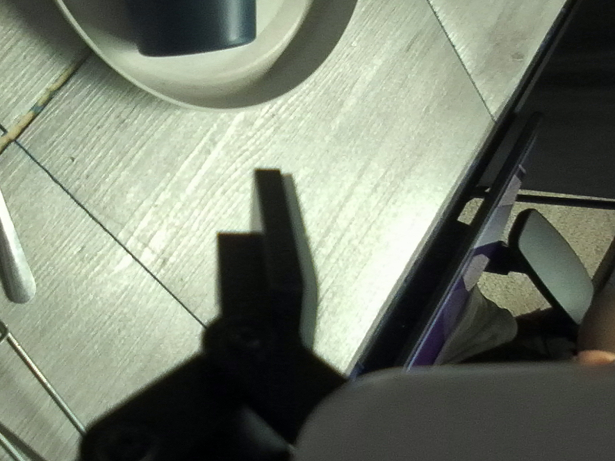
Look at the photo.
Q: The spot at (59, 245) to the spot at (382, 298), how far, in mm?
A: About 268 mm.
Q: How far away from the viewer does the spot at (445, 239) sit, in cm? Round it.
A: About 62 cm.
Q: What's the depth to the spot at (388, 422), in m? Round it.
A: About 0.08 m.
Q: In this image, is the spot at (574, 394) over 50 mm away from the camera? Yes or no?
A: Yes.
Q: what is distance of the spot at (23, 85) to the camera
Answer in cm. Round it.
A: About 37 cm.
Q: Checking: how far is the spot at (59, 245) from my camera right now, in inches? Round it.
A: About 15 in.
